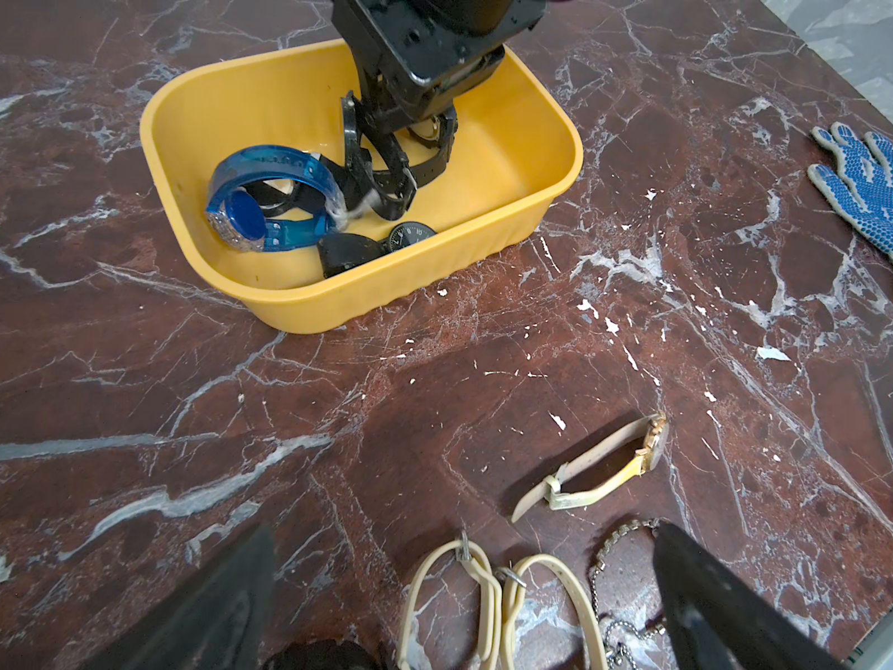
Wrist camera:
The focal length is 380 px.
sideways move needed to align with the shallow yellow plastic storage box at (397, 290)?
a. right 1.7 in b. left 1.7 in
b
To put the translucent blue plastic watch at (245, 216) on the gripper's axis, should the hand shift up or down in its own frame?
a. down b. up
b
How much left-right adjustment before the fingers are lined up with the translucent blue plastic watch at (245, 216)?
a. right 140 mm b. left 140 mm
b
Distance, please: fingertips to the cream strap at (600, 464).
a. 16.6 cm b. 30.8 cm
a
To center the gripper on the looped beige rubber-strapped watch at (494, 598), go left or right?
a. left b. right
b
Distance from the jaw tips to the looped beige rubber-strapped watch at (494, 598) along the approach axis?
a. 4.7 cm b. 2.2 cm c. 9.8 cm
a
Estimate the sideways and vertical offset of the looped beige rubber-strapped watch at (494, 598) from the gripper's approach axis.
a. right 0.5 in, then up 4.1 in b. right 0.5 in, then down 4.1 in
b
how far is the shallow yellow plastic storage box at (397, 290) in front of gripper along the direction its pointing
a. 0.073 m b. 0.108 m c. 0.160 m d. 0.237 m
c
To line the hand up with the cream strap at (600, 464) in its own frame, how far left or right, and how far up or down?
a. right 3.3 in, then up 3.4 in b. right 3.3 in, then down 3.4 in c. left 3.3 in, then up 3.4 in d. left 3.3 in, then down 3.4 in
b
